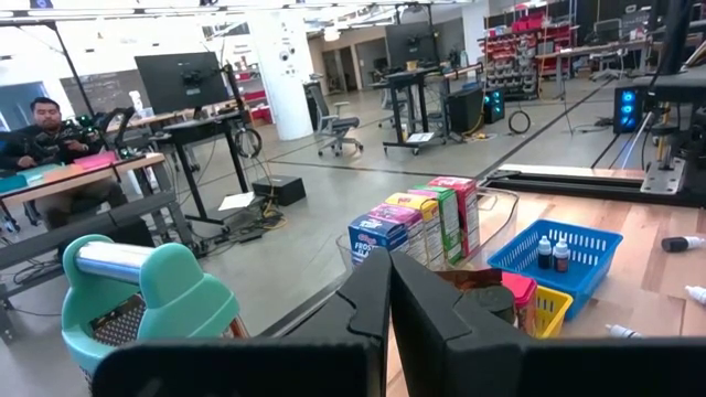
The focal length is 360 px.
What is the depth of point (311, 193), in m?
3.080
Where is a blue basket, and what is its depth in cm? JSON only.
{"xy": [591, 243], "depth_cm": 47.8}
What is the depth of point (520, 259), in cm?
50.0
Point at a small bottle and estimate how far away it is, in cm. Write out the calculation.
Location: (559, 248)
Opposite edges: (560, 238), (560, 271)
Span in the image = 271 - 238 = 33 px
Real span ≈ 4.5 cm
Distance from the camera = focal length · real span / span in the image = 360 · 4.5 / 33 = 49.1 cm
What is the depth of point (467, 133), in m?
3.693
